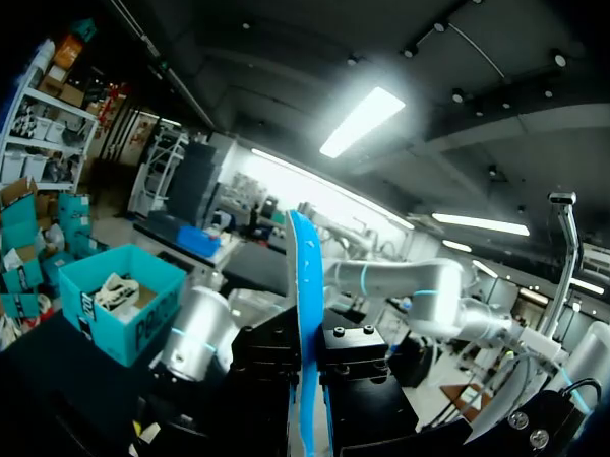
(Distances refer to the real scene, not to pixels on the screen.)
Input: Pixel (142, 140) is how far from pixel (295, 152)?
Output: Approximately 11.1 ft
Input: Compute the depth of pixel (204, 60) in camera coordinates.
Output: Approximately 8.3 ft
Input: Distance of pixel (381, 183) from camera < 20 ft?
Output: Yep
